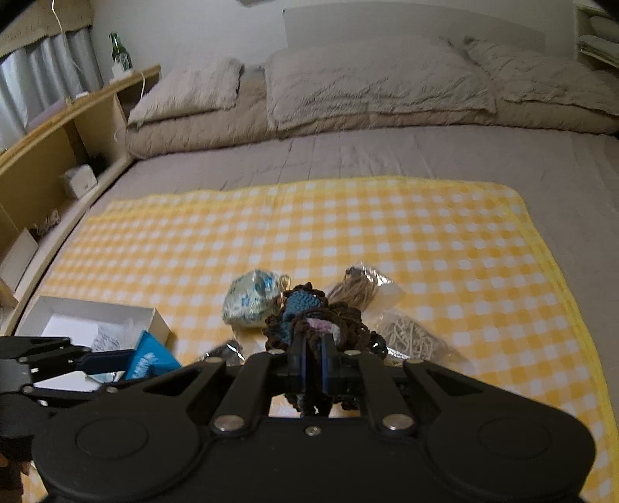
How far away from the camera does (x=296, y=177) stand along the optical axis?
58.1cm

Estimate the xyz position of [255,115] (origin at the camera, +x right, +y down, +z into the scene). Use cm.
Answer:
(-17.5, -44.2, 73.5)

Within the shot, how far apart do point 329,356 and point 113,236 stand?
0.624m

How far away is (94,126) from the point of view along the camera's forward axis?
0.709 meters

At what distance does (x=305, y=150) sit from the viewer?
26.42 inches

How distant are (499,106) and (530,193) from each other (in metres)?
0.410

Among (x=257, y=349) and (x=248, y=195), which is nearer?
(x=257, y=349)

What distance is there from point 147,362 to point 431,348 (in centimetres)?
25.7

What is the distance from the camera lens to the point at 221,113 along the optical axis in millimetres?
750

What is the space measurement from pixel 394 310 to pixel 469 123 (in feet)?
2.297

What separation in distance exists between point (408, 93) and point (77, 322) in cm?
94.2

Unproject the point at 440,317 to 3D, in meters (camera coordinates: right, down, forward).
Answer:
(0.147, 0.057, 0.315)

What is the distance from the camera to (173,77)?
0.727 metres

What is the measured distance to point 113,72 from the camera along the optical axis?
2.314ft

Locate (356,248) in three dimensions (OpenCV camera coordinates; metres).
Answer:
(0.058, -0.029, 0.412)

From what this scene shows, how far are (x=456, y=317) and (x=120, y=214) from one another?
0.715 metres

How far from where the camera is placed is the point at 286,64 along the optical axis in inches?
29.48

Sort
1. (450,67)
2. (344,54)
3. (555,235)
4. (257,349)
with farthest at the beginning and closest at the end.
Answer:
1. (344,54)
2. (450,67)
3. (555,235)
4. (257,349)

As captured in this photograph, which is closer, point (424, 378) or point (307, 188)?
point (424, 378)

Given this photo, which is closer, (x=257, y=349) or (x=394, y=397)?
(x=394, y=397)

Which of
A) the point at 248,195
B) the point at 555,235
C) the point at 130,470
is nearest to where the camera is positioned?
the point at 130,470

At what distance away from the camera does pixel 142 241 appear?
0.497m

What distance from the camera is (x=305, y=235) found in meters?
0.450
